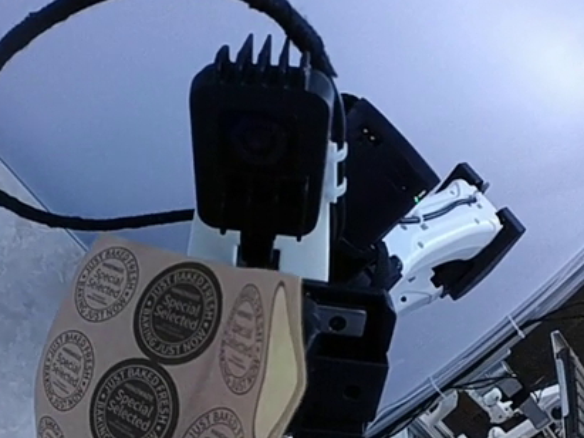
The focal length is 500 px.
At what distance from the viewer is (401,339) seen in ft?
2.393

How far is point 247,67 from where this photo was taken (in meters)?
0.119

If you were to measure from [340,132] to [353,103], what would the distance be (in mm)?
87

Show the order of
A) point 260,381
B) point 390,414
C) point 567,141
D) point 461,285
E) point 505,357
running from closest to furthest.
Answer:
point 260,381 < point 461,285 < point 567,141 < point 505,357 < point 390,414

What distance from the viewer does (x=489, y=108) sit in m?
0.645

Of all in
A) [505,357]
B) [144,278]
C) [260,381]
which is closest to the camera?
[260,381]

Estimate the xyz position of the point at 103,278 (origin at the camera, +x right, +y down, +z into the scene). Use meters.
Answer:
(-0.046, 0.014, 0.117)

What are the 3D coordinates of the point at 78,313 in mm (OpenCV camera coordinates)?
(-53, 24, 117)

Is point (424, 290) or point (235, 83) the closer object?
point (235, 83)

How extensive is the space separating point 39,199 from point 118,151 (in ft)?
0.548

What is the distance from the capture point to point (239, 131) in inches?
4.86

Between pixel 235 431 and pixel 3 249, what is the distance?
549mm

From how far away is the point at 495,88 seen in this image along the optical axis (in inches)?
25.12

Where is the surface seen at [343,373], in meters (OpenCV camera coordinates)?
(0.018, 0.052, 0.165)

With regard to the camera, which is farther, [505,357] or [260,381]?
[505,357]

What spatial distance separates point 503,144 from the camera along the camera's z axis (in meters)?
0.653

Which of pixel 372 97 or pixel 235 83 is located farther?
pixel 372 97

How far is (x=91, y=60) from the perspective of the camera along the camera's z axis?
2.223 feet

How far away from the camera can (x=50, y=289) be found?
21.52 inches

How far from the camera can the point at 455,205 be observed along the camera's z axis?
0.407 meters

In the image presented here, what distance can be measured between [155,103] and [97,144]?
0.112 meters

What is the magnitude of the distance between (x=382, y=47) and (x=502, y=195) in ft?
0.852

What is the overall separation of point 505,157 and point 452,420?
853mm
